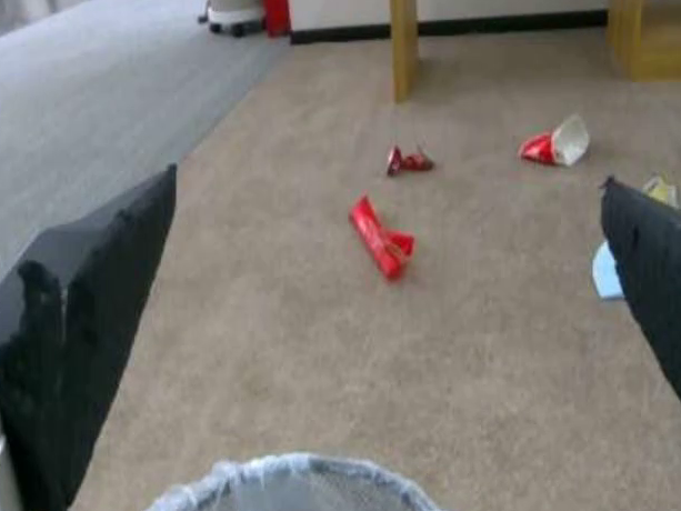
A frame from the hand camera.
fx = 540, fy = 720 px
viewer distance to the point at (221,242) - 3.7 ft
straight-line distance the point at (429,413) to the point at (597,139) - 2.6 ft
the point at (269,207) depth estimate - 4.0 ft
